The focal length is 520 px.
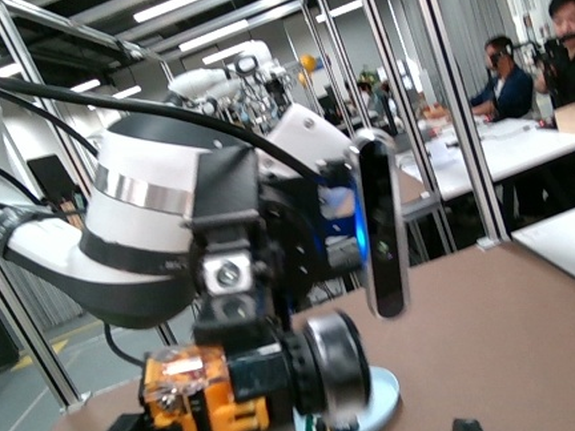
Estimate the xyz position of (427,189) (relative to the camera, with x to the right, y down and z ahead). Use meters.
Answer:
(0.540, -0.100, 1.946)

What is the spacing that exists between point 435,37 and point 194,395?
1123 mm

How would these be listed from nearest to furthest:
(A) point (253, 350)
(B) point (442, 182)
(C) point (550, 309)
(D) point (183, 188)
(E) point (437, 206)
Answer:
(A) point (253, 350) → (D) point (183, 188) → (C) point (550, 309) → (E) point (437, 206) → (B) point (442, 182)

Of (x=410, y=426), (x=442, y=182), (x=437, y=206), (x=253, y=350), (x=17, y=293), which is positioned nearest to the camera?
(x=253, y=350)

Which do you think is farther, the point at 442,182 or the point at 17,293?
the point at 442,182

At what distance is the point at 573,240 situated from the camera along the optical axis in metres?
1.068

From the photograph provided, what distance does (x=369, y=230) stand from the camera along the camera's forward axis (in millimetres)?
288

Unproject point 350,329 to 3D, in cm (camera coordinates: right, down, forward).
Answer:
(3.1, 5.6, 24.9)

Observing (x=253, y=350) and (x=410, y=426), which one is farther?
(x=410, y=426)

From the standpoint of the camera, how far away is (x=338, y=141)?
33.1 cm

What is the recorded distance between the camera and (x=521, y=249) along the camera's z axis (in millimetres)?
1132

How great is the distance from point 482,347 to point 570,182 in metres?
1.405

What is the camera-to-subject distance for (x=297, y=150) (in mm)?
327

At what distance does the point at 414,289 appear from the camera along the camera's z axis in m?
1.174

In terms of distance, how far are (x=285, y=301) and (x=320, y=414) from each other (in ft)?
0.318

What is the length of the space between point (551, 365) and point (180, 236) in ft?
2.099

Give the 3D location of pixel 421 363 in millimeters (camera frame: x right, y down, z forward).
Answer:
(233, 259, 869)

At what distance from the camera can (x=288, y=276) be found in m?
0.317

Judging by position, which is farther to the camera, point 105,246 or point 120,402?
point 120,402

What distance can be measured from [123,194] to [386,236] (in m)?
0.163

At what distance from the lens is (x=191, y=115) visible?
300 mm

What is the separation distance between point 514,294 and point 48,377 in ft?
3.582

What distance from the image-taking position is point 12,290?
1.238 m
